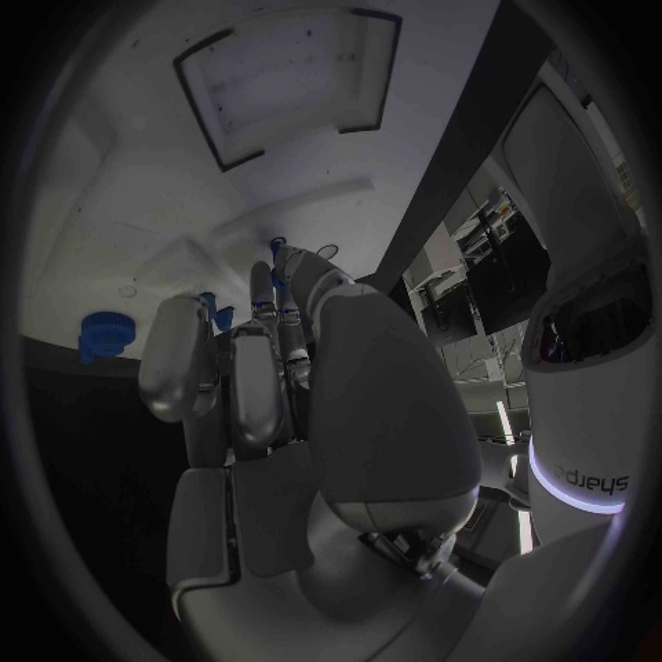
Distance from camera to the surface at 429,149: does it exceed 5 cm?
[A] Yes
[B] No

[A]

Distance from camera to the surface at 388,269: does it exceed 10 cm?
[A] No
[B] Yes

[B]

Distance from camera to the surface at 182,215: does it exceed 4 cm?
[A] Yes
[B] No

[A]

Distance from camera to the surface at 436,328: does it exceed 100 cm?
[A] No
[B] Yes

[B]

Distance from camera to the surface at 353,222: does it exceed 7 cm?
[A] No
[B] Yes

[B]

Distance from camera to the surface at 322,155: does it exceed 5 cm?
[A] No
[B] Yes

[B]

